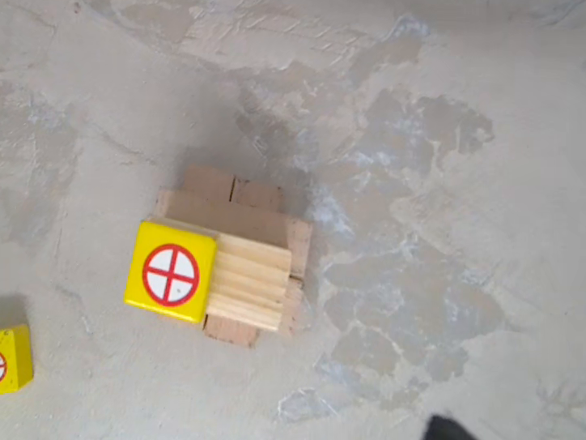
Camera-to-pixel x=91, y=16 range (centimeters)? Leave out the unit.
28.9
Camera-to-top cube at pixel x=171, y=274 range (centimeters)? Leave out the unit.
19.7
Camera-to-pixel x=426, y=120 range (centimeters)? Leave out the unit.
29.8
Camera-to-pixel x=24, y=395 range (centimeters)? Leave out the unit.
28.2
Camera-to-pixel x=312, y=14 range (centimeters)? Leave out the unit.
29.6
